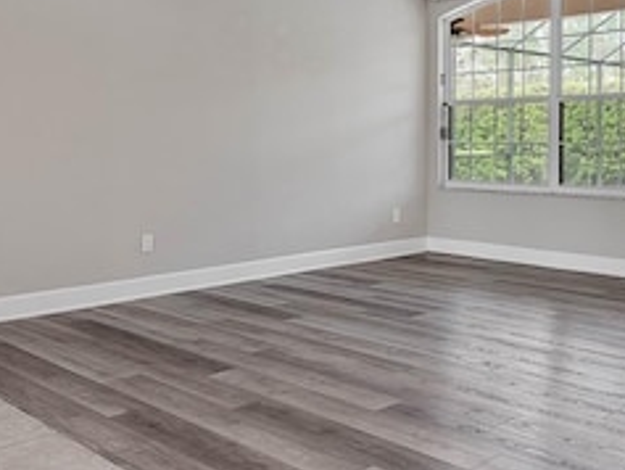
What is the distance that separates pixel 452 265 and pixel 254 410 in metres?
3.52

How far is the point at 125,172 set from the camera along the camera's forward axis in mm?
5198

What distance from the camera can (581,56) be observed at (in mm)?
5922

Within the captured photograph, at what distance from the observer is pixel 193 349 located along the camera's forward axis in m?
4.10

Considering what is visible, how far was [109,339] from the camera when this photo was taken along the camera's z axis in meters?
4.33

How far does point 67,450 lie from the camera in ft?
9.50

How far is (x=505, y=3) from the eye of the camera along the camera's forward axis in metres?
6.48

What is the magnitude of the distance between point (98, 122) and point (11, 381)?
6.28ft

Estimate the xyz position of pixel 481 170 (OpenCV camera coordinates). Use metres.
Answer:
(1.54, -0.60, 6.85)

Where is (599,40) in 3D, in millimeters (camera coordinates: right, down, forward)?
(2293, -1542, 5776)

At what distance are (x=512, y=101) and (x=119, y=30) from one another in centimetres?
333

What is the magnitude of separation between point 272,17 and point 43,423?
3619mm

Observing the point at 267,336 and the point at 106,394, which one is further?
the point at 267,336

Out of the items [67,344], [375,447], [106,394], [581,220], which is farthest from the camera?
[581,220]

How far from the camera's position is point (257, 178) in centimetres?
588

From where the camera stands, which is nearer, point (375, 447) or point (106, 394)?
point (375, 447)

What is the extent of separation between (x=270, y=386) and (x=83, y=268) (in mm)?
2075

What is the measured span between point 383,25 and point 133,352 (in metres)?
3.80

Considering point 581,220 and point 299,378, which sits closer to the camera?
point 299,378

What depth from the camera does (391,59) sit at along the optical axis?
22.1ft

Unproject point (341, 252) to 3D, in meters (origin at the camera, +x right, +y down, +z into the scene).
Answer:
(0.27, 0.12, 6.52)

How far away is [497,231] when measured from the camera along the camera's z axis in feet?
21.9

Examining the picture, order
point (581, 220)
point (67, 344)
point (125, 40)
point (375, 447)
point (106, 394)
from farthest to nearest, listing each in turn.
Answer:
point (581, 220), point (125, 40), point (67, 344), point (106, 394), point (375, 447)
